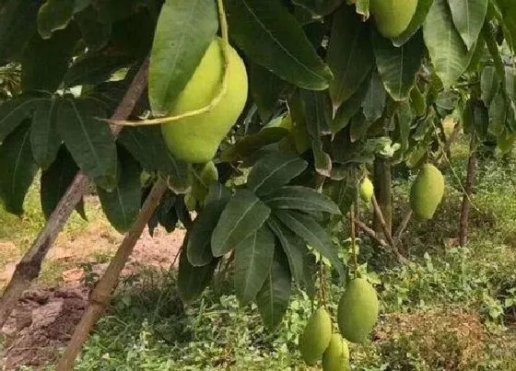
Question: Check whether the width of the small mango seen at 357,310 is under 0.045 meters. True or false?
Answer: False.

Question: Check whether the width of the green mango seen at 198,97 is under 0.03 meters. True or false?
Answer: False.

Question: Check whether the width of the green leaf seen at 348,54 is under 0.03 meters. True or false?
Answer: False.

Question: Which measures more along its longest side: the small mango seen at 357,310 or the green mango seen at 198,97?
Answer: The green mango, I'd say.

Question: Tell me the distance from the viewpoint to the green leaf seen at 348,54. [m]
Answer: Approximately 1.89 meters.

